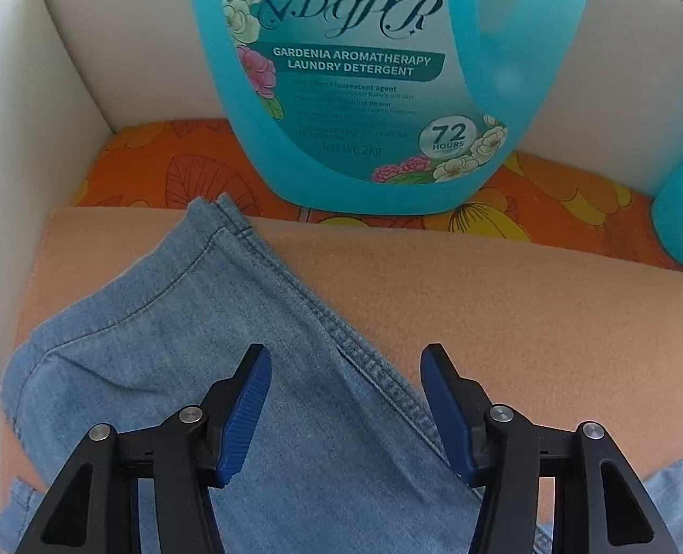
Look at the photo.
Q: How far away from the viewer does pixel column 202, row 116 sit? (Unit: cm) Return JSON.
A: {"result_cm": 22.2}
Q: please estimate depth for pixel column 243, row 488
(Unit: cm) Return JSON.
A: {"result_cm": 11.8}
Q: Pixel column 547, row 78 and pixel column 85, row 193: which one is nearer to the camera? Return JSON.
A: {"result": "pixel column 547, row 78"}
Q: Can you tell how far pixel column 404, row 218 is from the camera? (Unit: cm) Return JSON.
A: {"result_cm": 18.5}
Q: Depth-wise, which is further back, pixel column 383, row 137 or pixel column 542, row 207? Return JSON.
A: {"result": "pixel column 542, row 207"}
